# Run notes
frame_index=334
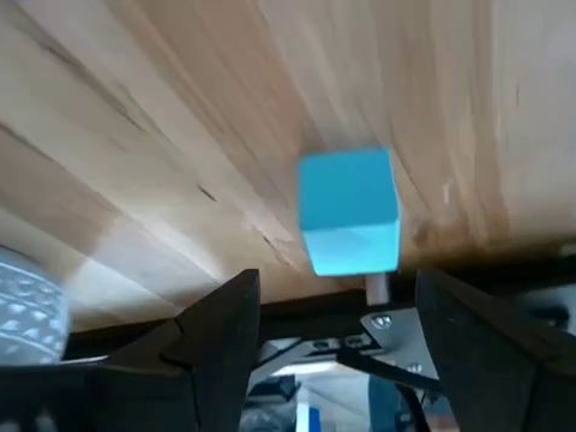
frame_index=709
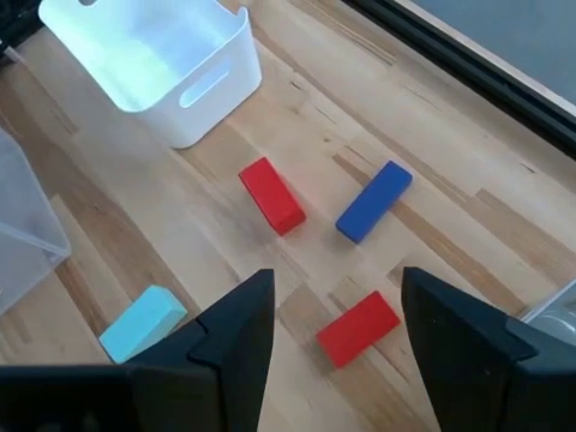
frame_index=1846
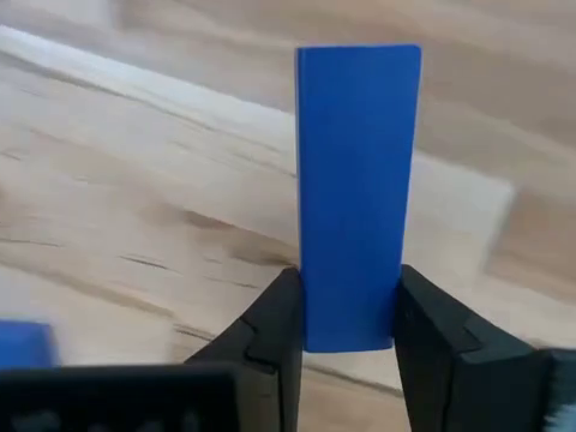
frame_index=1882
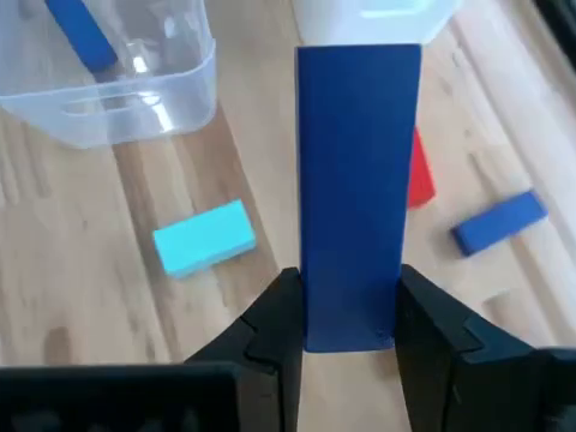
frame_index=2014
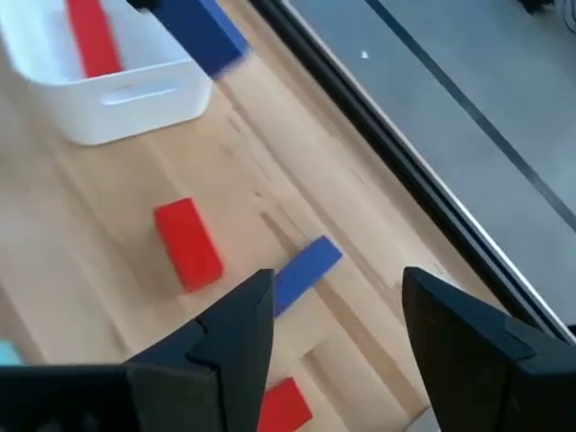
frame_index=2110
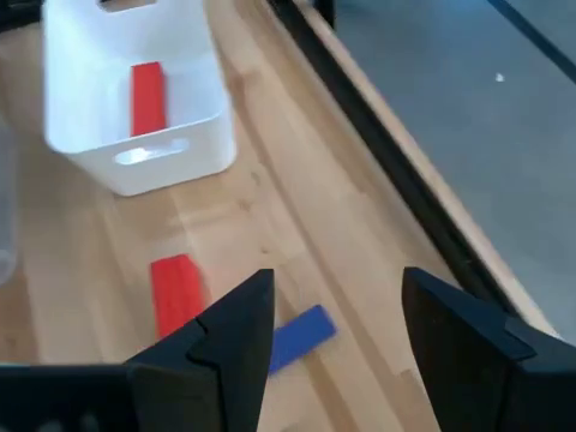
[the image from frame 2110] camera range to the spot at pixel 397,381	28.4 centimeters
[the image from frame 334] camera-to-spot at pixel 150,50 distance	10.3 centimeters
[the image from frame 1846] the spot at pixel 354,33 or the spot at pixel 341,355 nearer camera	the spot at pixel 354,33
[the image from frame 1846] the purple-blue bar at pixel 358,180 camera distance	8.4 centimeters
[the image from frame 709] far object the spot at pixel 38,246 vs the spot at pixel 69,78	the spot at pixel 69,78
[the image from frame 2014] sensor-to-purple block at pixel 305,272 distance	30.7 centimeters
